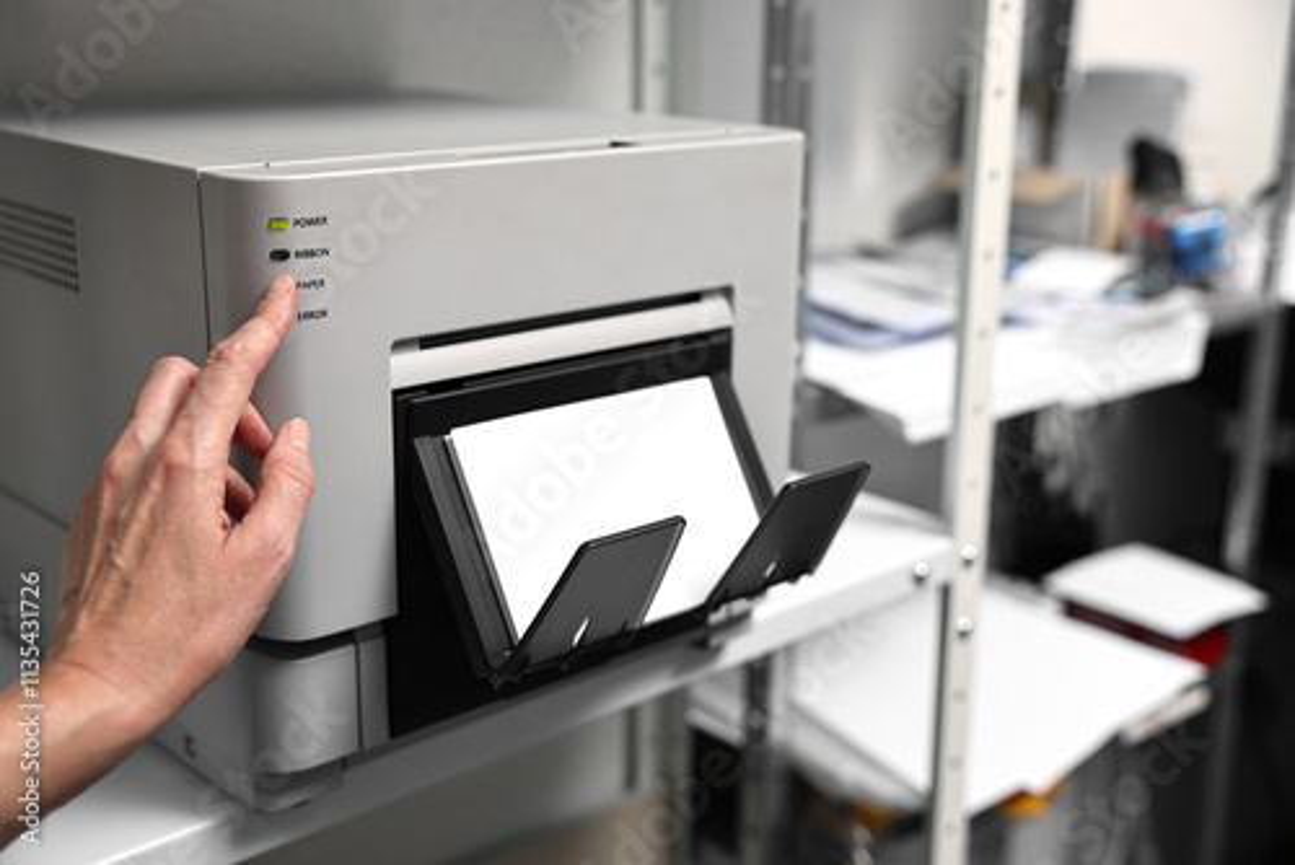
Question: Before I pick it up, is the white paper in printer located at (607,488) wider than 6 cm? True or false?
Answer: true

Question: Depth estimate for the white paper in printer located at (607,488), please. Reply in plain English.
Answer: The z-distance from the camera to the white paper in printer located at (607,488) is 1.002 m.

